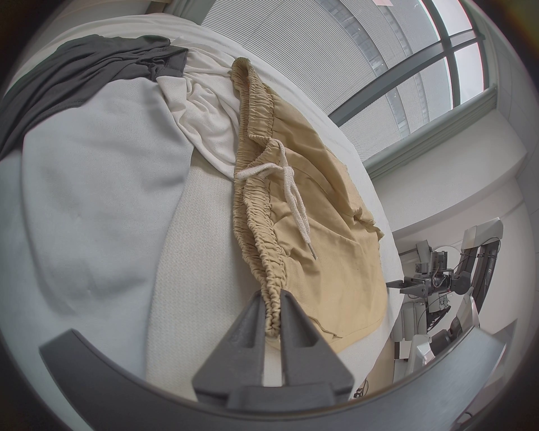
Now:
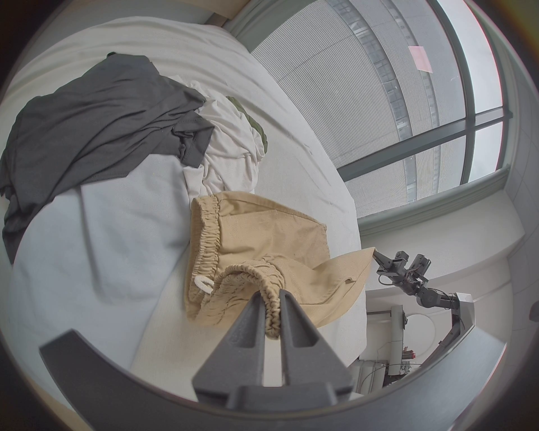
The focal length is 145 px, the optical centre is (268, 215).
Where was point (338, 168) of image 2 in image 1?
[328, 115]
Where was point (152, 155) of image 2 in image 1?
[113, 81]
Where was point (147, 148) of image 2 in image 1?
[106, 74]
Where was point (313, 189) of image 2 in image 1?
[315, 127]
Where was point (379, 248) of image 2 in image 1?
[388, 189]
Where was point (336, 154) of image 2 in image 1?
[322, 100]
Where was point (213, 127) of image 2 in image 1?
[187, 51]
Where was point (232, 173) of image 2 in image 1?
[224, 88]
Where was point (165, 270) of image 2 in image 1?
[153, 228]
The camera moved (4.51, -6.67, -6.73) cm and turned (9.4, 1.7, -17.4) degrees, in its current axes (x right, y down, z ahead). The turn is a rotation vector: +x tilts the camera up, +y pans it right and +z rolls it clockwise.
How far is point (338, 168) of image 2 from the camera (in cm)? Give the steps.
In image 1: (328, 115)
Lens distortion: too large to triangulate
Depth by eye: about 137.5 cm
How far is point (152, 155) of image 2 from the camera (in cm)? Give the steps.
In image 1: (113, 81)
Lens distortion: too large to triangulate
Depth by eye: about 13.7 cm
